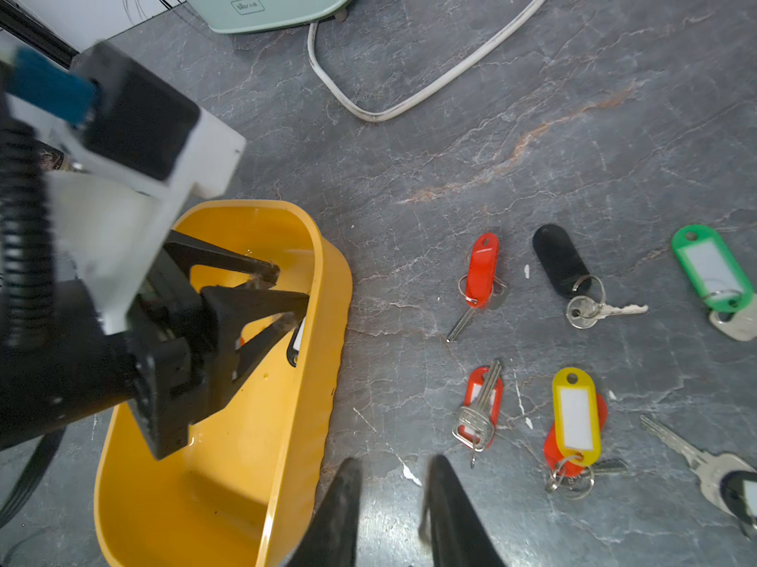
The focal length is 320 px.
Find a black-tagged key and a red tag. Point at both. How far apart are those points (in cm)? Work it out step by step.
Black-tagged key: at (556, 253), depth ≈ 20.6 cm
Red tag: at (572, 471), depth ≈ 17.8 cm
Difference in the image plane ≈ 11.7 cm
Depth difference = 20.6 - 17.8 = 2.8 cm
Straight-line distance = √(difference in the image plane² + depth difference²) = √(11.7² + 2.8²) = 12.0 cm
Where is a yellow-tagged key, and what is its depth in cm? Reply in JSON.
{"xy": [572, 384], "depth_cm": 18.6}
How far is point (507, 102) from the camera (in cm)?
24.5
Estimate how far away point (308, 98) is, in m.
0.329
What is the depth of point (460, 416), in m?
0.208
